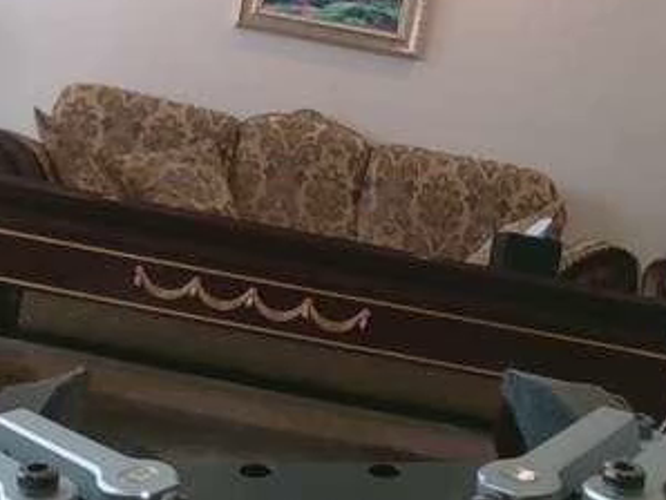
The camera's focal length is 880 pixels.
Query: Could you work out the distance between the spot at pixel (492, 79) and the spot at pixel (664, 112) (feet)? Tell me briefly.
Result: That's roughly 2.5 ft.
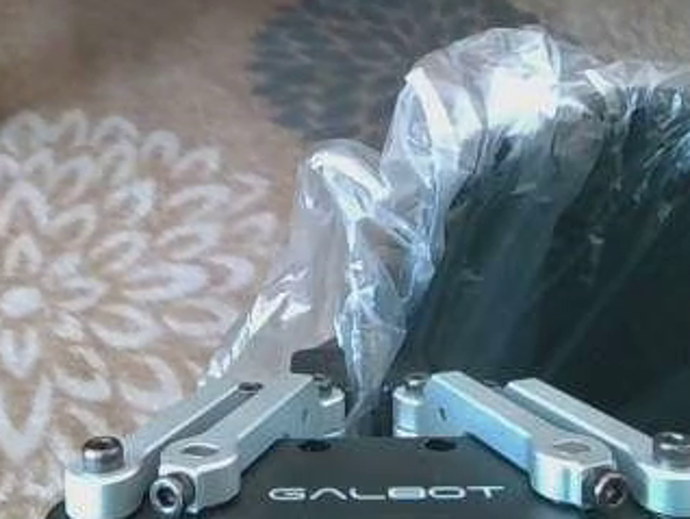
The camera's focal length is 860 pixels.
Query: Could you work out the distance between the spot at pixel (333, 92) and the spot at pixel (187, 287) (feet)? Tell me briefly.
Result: That's roughly 0.9 ft.
